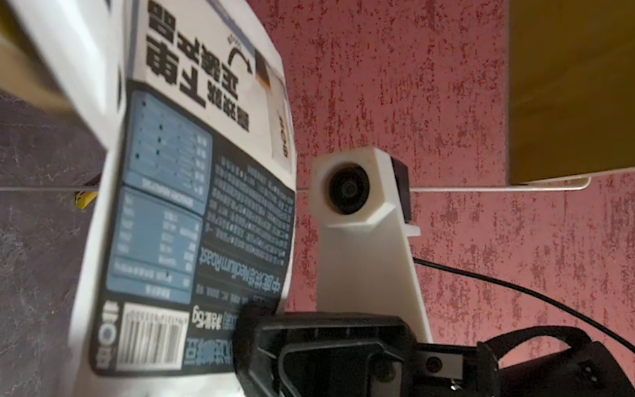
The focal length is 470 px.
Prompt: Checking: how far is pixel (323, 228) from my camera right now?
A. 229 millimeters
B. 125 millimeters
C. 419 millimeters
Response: A. 229 millimeters

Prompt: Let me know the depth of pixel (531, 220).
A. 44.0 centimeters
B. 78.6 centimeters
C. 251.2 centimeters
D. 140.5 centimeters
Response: B. 78.6 centimeters

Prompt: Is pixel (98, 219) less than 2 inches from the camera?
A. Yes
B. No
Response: B. No

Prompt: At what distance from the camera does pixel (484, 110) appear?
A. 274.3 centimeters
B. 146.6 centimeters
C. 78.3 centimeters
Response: C. 78.3 centimeters

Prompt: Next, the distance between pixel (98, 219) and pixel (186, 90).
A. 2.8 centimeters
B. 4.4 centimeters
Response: B. 4.4 centimeters

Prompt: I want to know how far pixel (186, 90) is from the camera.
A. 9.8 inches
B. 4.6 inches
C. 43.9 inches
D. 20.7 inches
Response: B. 4.6 inches

